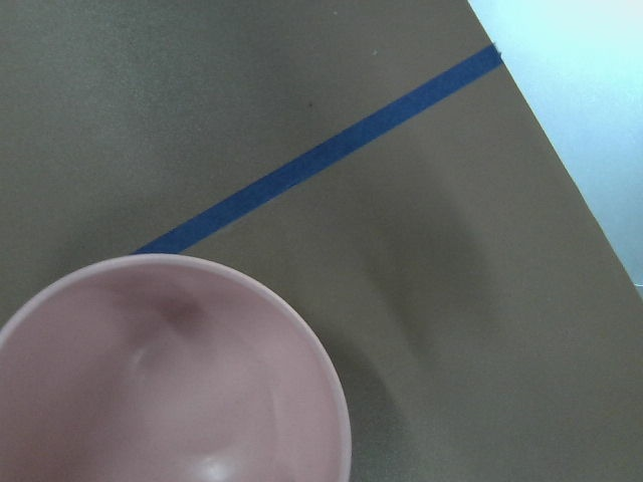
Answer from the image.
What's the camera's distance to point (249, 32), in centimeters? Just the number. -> 20.0
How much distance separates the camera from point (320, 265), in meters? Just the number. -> 0.201
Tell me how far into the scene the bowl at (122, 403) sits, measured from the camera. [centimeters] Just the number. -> 18.9
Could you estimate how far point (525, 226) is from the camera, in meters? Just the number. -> 0.204
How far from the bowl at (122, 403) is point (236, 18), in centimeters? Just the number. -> 16.9
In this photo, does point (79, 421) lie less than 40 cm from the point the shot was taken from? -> yep
